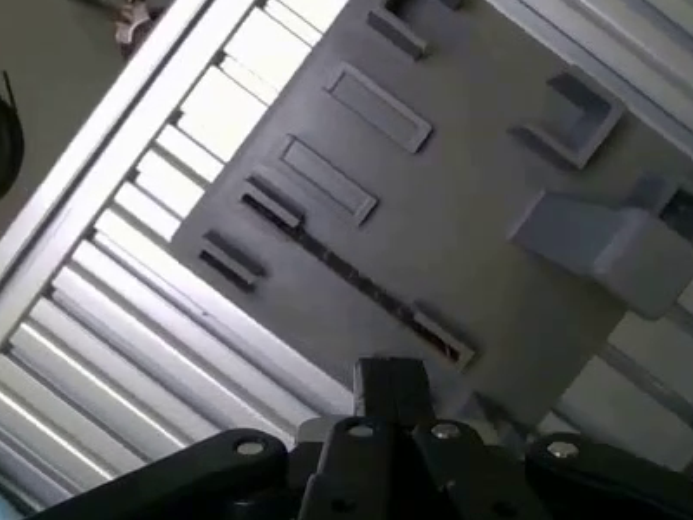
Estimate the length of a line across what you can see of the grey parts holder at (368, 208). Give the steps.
Physical span ≈ 21.6 cm
Edge pixels: (282, 92), (606, 336)
Span in the image = sqrt((606 - 282)^2 + (336 - 92)^2) = 406 px
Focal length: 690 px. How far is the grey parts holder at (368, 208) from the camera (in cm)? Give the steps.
Distance = focal length * physical span / span in the image = 690 * 21.6 / 406 = 36.7 cm
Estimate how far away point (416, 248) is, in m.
0.361
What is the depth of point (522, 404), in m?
0.364
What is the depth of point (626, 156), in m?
0.358
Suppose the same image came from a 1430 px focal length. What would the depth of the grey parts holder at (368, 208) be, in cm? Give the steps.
Distance = focal length * physical span / span in the image = 1430 * 21.6 / 406 = 76.1 cm
